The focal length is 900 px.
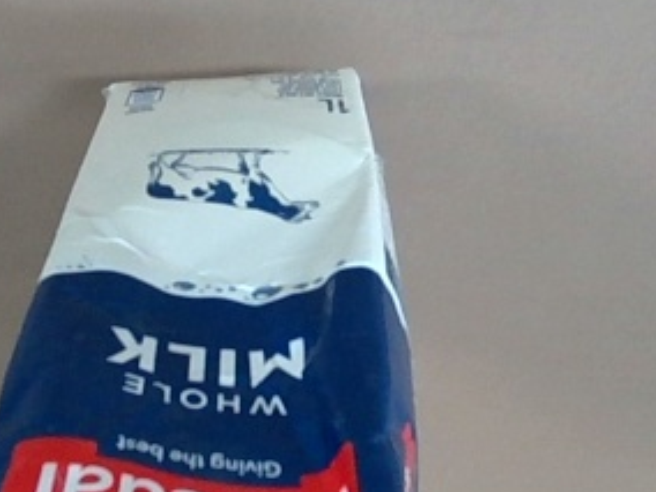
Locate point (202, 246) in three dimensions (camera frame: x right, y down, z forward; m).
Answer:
(-0.026, 0.000, 0.184)

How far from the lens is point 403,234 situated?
341 mm

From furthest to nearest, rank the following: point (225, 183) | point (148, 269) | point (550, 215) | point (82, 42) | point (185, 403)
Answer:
point (550, 215) → point (82, 42) → point (225, 183) → point (148, 269) → point (185, 403)

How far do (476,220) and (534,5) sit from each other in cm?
7.9

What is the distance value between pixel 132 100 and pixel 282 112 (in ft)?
0.152

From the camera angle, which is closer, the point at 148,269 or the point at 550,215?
the point at 148,269

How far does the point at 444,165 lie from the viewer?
333 mm

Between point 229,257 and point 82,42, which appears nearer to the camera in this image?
point 229,257

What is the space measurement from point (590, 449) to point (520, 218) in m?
0.111

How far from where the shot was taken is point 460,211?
1.115ft

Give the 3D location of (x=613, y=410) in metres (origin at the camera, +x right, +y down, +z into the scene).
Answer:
(0.118, 0.068, 0.376)

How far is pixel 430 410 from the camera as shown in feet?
1.210

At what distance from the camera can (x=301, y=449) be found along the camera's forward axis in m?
0.136

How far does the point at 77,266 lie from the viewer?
177 millimetres

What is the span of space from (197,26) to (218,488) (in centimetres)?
21.2

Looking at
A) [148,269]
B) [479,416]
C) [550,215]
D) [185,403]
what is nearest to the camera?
[185,403]

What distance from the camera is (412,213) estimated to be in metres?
0.338

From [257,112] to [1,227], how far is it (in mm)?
135

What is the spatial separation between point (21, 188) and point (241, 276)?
6.91 inches

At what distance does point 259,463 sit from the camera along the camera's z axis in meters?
0.133

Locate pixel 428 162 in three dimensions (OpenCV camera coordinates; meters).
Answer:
(0.036, -0.030, 0.332)

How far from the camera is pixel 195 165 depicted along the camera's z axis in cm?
21.3

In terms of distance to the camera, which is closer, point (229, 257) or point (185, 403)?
point (185, 403)
